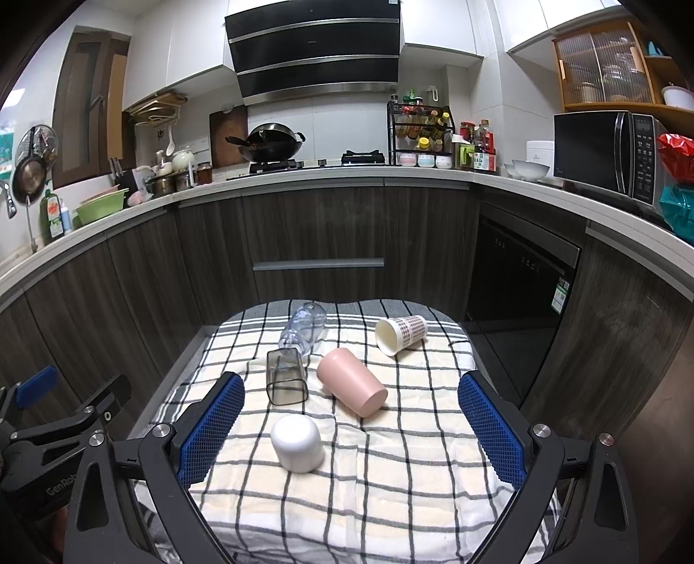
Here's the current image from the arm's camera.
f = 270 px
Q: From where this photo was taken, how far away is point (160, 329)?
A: Depth: 961mm.
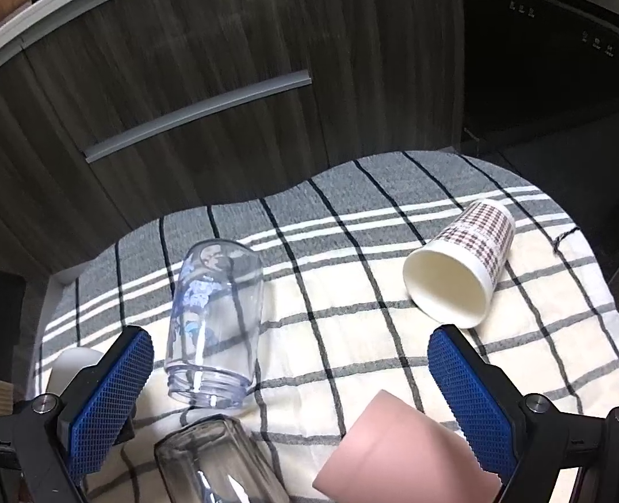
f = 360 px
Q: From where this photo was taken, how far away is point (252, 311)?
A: Depth: 260mm.
